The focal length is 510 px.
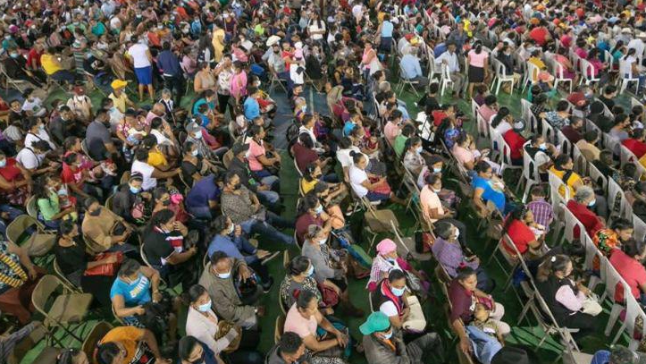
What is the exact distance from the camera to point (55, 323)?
4412 mm

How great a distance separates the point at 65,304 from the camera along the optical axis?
4604mm

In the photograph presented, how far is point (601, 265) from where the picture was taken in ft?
15.9

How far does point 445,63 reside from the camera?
402 inches

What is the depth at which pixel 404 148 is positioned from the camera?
265 inches

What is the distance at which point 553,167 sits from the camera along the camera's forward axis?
616 cm

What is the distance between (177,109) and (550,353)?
23.7ft

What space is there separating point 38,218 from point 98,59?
21.2ft

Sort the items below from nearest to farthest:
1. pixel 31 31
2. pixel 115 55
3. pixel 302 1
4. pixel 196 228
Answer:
pixel 196 228
pixel 115 55
pixel 31 31
pixel 302 1

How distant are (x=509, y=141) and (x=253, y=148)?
3499mm

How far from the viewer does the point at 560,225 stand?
19.2ft

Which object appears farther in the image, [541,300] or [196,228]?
[196,228]

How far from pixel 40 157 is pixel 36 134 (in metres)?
0.36

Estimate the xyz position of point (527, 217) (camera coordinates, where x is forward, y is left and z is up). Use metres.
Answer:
(5.21, -2.06, -0.36)

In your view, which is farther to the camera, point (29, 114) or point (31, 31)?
point (31, 31)

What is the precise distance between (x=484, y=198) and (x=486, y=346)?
7.46 ft

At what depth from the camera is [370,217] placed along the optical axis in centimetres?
584

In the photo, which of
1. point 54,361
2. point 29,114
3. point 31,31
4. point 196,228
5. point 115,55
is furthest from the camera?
point 31,31

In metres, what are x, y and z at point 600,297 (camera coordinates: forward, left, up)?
(5.44, -2.91, -1.20)

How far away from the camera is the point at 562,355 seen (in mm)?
4694

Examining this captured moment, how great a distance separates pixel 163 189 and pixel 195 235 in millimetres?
676

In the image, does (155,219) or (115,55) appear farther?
(115,55)

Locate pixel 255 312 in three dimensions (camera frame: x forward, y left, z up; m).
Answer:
(4.39, 0.59, -1.12)
